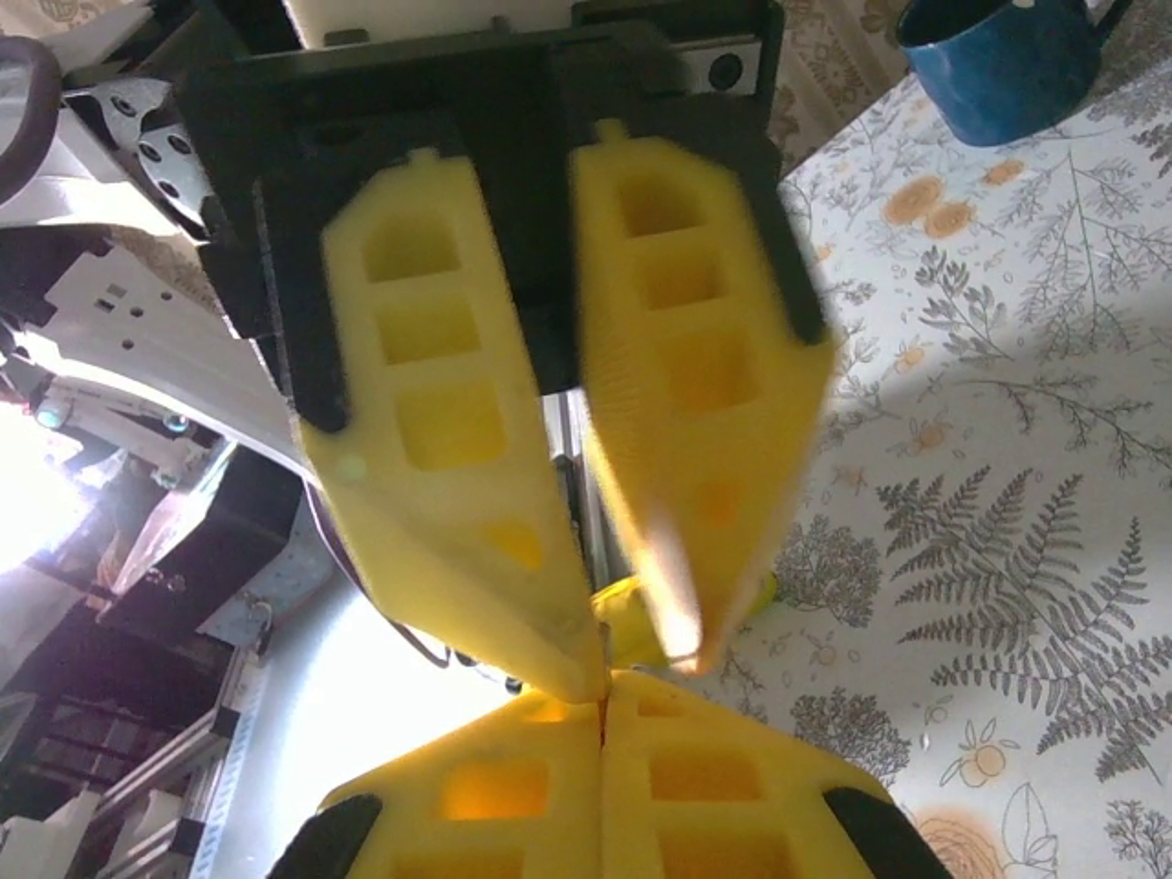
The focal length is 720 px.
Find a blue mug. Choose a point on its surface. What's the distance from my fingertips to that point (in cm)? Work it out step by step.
Where the fingertips would meet: at (600, 711), depth ≈ 9.3 cm
Blue mug: at (1006, 65), depth ≈ 39.0 cm
Forward = object depth − fingertip depth = 39.0 − 9.3 = 29.7 cm
Right of the fingertips ≈ 22.8 cm
Down from the fingertips ≈ -24.2 cm
Distance = √(forward² + right² + down²) = √(29.7² + 22.8² + (-24.2)²) = 44.6 cm
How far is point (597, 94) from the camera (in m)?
0.094
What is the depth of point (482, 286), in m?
0.081
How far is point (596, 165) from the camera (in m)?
0.089
